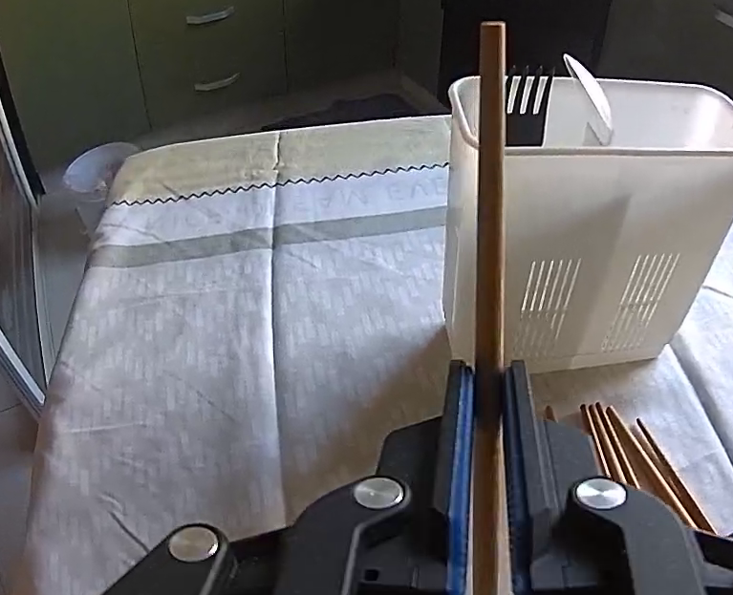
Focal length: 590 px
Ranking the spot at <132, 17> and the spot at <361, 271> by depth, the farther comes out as the spot at <132, 17>.
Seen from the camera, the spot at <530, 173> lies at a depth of 0.215 meters.
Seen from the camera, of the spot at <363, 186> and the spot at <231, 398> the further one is the spot at <363, 186>.
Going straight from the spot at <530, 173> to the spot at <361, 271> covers 0.189 meters.
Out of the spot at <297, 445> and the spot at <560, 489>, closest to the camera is the spot at <560, 489>.
